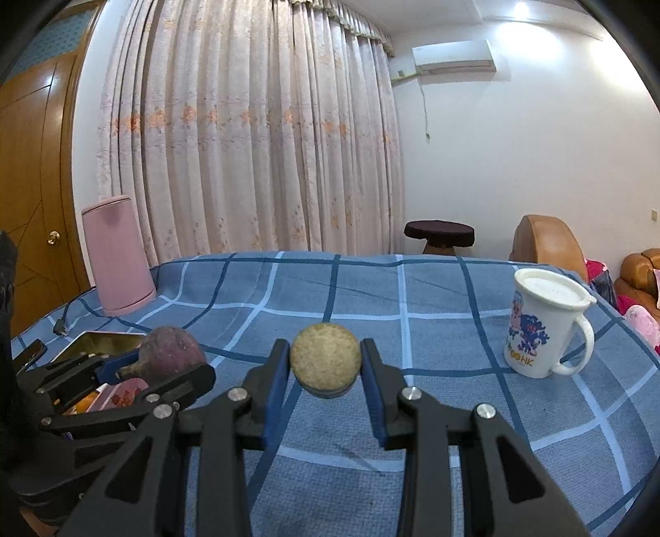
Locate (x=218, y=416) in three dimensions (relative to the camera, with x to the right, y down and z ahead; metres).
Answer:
(-0.032, 0.041, 0.065)

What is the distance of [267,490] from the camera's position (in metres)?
0.126

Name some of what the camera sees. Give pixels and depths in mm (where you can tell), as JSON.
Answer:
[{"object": "cable", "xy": [60, 326]}, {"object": "round tan fruit", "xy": [326, 359], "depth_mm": 104}]

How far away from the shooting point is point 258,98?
1.106 meters

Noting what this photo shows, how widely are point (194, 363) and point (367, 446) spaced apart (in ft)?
0.444

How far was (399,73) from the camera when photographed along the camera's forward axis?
184.3cm

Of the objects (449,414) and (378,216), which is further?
(378,216)

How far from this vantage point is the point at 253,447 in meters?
0.065

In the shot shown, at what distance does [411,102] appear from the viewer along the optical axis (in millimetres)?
1956

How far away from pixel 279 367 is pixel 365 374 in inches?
1.39

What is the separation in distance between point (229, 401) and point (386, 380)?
0.183 feet

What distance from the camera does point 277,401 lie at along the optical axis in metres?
0.085

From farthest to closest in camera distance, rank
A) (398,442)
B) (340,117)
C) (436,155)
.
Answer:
(436,155) → (340,117) → (398,442)

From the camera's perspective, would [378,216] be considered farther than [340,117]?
Yes

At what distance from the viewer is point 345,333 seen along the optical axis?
11.4 centimetres

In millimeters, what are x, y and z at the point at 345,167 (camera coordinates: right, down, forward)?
(169, -861, 1745)

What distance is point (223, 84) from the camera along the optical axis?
95.7 cm

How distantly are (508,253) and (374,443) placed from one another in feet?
8.033
